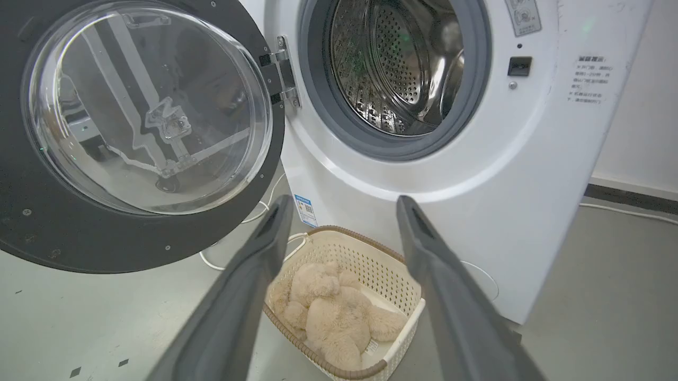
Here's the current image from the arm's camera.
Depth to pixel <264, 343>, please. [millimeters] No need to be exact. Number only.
554
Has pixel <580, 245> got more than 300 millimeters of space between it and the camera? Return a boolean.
true
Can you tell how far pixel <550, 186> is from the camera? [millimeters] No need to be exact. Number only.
320
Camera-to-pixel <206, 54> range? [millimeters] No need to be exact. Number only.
420
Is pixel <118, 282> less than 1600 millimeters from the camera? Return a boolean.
true
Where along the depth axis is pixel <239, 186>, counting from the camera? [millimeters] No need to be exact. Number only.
514
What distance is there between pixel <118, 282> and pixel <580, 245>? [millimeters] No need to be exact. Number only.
1293
